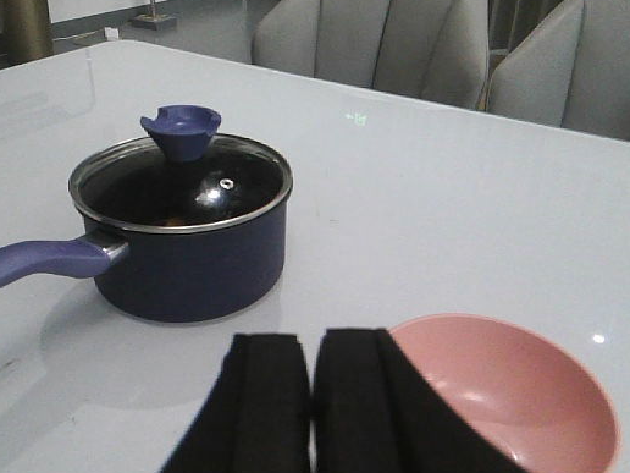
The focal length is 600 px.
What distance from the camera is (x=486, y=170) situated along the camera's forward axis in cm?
71.6

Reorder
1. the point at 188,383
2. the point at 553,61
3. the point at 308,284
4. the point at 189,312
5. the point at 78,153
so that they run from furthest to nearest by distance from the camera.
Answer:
the point at 553,61 > the point at 78,153 > the point at 308,284 > the point at 189,312 > the point at 188,383

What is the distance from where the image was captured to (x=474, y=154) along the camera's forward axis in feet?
2.481

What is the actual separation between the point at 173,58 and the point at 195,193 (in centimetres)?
70.8

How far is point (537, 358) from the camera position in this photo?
1.223 feet

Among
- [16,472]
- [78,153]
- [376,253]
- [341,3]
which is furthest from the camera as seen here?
[341,3]

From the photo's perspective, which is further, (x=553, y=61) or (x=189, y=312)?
(x=553, y=61)

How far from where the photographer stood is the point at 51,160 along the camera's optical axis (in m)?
0.689

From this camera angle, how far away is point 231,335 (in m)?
0.447

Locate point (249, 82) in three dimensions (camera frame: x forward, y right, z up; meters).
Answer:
(0.965, -0.106, 0.250)

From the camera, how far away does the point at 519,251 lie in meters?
0.569

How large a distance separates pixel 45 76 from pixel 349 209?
24.14 inches

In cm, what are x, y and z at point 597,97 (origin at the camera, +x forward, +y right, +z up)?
(104.5, 48.4, 23.9)

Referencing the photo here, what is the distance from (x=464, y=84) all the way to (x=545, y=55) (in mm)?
137

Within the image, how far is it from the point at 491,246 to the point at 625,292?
0.115m

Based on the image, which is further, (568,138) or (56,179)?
(568,138)

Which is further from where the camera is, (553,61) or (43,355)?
(553,61)

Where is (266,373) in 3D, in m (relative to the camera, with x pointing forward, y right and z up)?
(0.095, -0.008, -0.021)

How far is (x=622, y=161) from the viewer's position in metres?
0.752

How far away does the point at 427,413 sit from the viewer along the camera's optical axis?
8.4 centimetres

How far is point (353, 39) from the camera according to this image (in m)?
1.232

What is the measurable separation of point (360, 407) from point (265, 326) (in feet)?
1.230

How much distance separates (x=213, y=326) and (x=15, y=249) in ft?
0.505
